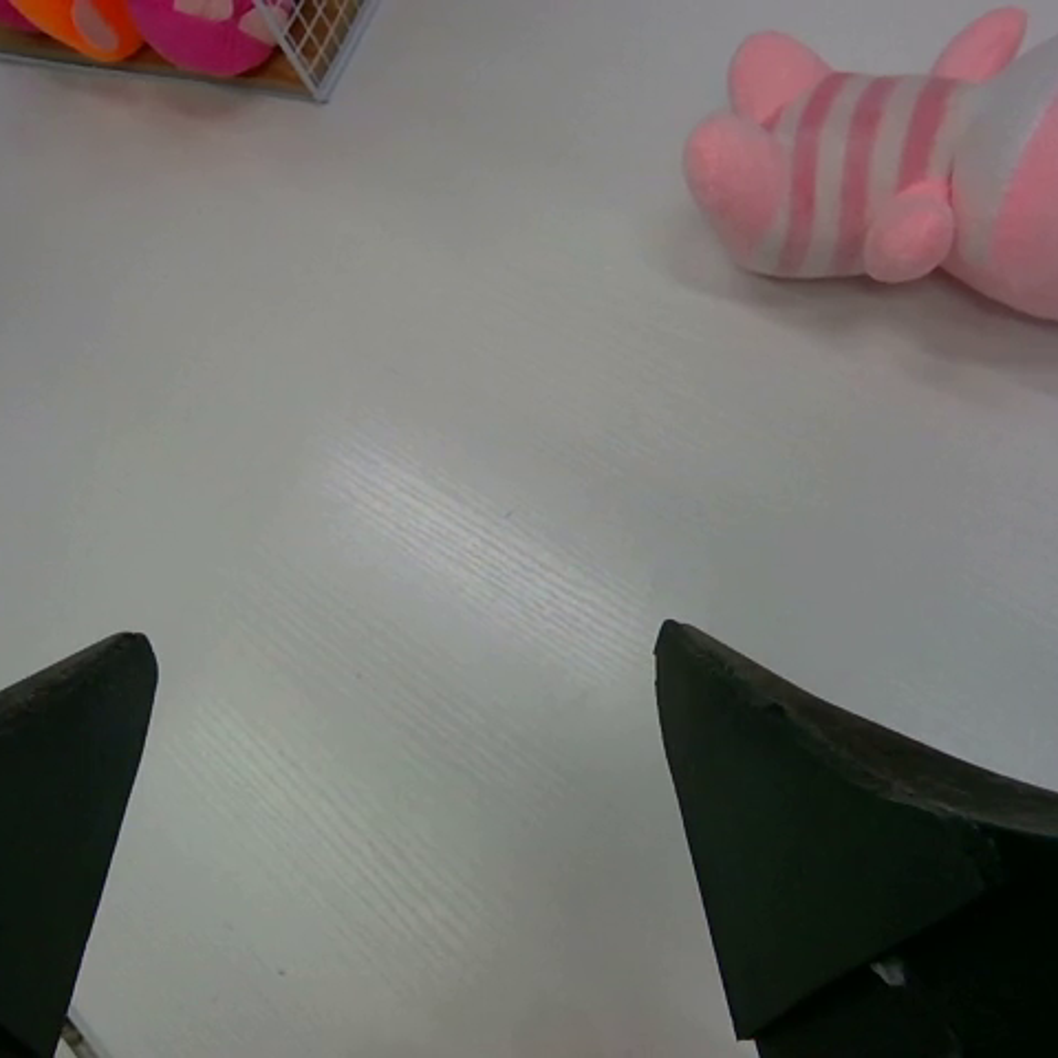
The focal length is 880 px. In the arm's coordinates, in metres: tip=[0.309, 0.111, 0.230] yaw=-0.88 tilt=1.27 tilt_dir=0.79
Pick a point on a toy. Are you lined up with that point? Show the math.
Toy: pixel (223, 38)
Where the gripper would land, going straight down: (599, 777)
Error right in the picture: about -0.152 m
Error up in the picture: about 0.371 m
Picture right, in the arm's axes = (cos(yaw), sin(yaw)) = (cos(-0.88), sin(-0.88)) = (0.637, -0.771)
Picture up, in the arm's axes = (-sin(yaw), cos(yaw)) = (0.771, 0.637)
Move = error right * picture right + error up * picture up = -0.152 * (0.637, -0.771) + 0.371 * (0.771, 0.637) = (0.189, 0.354) m
New position = tip + move = (0.309, 0.111) + (0.189, 0.354) = (0.498, 0.465) m
Distance to move = sqrt(0.189^2 + 0.354^2) = 0.401 m
Lined up (within 0.02 m)? 0.401 >= 0.02, so no
